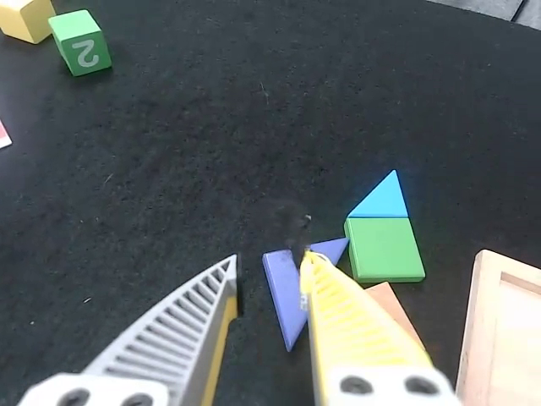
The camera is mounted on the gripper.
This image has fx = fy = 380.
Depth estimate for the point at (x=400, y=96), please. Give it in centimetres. 27.2 centimetres
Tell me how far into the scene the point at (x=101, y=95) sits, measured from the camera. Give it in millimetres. 254 millimetres
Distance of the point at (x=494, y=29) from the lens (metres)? 0.326 metres
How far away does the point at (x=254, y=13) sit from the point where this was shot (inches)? 12.6 inches
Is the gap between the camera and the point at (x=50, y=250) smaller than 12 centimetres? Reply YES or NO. NO
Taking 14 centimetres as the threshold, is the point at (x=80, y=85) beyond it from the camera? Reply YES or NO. YES
